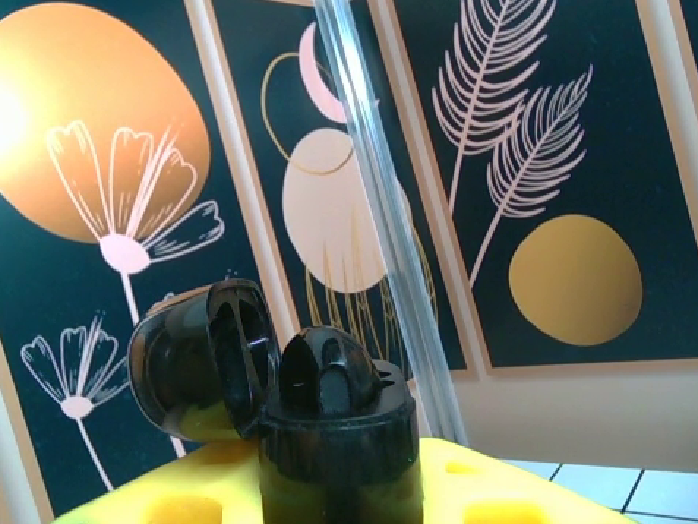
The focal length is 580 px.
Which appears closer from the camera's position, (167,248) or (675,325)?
(167,248)

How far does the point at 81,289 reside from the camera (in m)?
0.568

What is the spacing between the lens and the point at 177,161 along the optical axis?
675 mm

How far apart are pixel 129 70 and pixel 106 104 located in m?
0.055

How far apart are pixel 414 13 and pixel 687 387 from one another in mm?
622

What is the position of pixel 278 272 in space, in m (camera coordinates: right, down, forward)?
(-0.093, 0.014, 0.764)

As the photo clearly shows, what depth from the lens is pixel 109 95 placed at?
62.2 centimetres

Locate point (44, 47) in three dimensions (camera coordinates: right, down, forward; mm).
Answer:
(-310, -218, 577)

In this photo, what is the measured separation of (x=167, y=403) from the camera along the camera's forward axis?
7.4 centimetres

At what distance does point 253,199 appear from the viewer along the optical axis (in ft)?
2.465

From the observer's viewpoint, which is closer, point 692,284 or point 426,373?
point 692,284

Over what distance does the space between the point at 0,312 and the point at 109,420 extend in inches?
5.75

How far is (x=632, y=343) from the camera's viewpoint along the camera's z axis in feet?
2.470

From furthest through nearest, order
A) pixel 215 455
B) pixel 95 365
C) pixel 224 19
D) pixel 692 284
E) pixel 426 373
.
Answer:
pixel 426 373, pixel 224 19, pixel 692 284, pixel 95 365, pixel 215 455

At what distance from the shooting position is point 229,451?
8.2 cm

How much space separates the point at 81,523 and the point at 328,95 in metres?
0.880

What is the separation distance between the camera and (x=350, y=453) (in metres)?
0.063

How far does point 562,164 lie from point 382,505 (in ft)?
2.506

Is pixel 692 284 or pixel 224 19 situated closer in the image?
pixel 692 284

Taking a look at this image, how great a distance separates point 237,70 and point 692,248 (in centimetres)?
60.9

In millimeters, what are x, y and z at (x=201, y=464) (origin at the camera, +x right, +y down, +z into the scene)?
(-20, 27, 78)

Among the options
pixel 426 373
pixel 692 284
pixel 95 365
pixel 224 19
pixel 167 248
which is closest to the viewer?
pixel 95 365

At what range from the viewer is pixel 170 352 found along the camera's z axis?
0.073m
